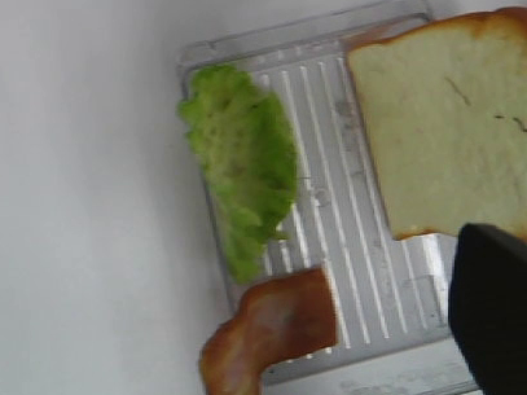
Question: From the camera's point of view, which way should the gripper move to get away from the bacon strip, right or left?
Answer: left

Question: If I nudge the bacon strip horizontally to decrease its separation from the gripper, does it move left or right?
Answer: left

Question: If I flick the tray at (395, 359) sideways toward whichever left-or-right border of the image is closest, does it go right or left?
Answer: right

